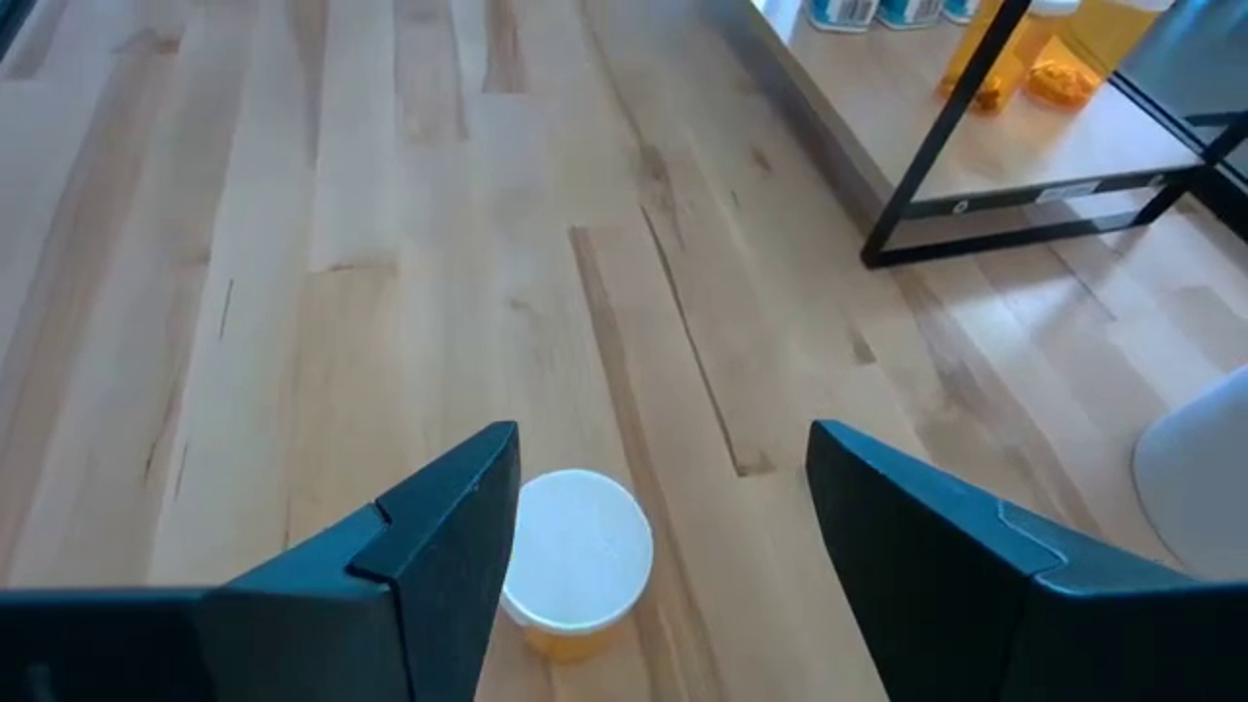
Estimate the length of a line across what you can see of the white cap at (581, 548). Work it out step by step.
Real size ≈ 4.4 cm
Edges: (567, 634), (595, 472)
Size in pixels = sqrt((595 - 567)^2 + (634 - 472)^2) = 164 px
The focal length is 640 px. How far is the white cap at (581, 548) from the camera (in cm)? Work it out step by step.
Depth = focal length * real size / size in pixels = 640 * 4.4 / 164 = 17.2 cm
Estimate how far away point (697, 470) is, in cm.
26.0
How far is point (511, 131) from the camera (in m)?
0.383
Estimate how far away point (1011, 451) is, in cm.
27.7
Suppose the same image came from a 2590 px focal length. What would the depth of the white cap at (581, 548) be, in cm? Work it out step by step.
Depth = focal length * real size / size in pixels = 2590 * 4.4 / 164 = 69.5 cm
